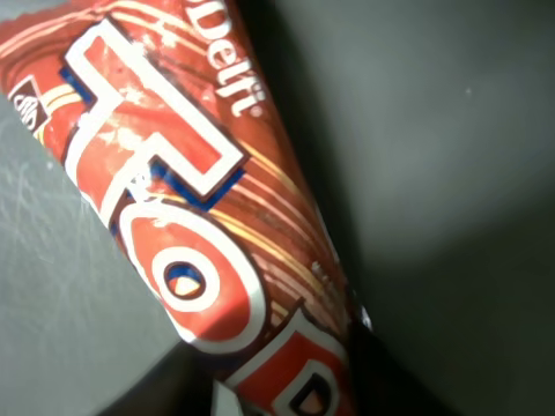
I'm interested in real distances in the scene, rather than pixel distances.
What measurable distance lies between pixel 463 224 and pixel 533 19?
0.148ft

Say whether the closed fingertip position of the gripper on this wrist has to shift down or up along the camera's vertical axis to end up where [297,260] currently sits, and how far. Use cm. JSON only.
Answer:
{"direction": "up", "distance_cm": 2.4}

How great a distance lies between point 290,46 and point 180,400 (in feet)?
0.24

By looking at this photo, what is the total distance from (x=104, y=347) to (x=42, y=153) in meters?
0.05

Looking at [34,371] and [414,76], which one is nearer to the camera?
[414,76]

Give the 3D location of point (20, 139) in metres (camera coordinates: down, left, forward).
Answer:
(-0.016, 0.061, 0.089)

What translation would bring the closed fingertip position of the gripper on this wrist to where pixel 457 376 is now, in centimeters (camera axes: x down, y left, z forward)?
(1.0, -4.8, 0.2)

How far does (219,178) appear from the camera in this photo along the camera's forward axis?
6.8cm

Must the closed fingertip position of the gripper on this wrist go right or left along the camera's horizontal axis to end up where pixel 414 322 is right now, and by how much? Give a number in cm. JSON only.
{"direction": "right", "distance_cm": 3.5}

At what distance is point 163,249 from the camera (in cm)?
7.0

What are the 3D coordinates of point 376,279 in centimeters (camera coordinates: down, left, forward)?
(1.7, -2.4, 9.2)

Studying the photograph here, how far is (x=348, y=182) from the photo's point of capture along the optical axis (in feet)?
0.28

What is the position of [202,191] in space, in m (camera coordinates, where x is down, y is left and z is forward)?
(-0.003, 0.013, 0.068)

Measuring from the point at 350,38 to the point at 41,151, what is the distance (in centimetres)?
7.6

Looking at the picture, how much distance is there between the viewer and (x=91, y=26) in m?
0.07

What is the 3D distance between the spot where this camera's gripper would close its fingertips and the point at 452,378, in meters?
0.05

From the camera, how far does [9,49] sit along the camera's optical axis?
7.2 centimetres

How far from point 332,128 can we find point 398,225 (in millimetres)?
28

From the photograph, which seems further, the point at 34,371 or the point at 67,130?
the point at 34,371

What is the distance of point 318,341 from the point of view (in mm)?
73

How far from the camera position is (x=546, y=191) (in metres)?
0.09

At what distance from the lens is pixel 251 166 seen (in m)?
0.07

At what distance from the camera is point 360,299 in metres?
0.09
